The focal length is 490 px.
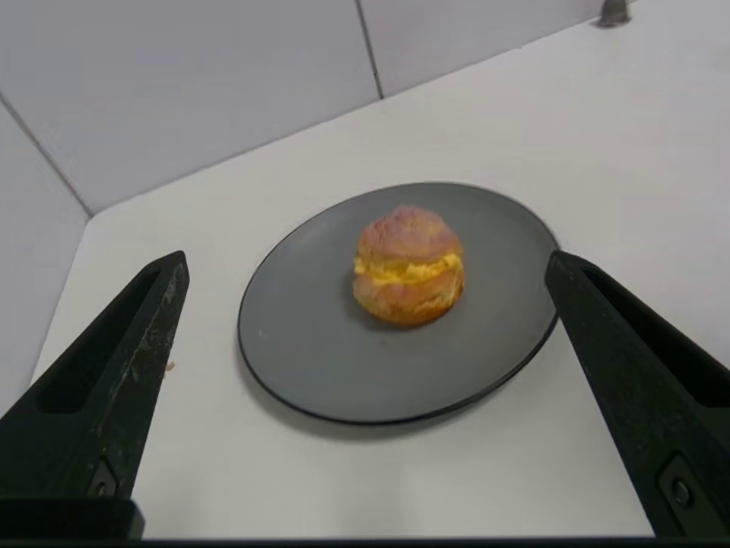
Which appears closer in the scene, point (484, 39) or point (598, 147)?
point (598, 147)

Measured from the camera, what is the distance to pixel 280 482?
0.916ft

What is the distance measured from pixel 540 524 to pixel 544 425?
51mm

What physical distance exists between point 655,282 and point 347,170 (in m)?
0.292

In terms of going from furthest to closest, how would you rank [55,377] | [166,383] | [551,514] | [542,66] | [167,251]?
1. [542,66]
2. [167,251]
3. [166,383]
4. [551,514]
5. [55,377]

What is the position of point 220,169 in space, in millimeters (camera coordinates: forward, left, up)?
(585, 177, 128)

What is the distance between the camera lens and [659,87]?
1.499ft

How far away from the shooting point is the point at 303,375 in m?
0.310

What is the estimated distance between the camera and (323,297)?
1.195 ft

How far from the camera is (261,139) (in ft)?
1.991

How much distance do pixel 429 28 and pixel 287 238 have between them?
0.333m

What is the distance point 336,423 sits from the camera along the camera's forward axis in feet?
0.919

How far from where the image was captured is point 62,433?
2.60 inches

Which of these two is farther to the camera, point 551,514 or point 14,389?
point 14,389

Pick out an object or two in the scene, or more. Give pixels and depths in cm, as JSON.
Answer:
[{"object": "plate", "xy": [312, 358], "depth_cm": 32.3}, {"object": "pastry", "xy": [408, 265], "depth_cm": 29.4}]

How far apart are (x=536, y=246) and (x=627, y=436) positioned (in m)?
0.257

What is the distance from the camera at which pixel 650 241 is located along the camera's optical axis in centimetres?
33.6

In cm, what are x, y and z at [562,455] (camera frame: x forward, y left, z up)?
(25.4, -9.8, -9.1)
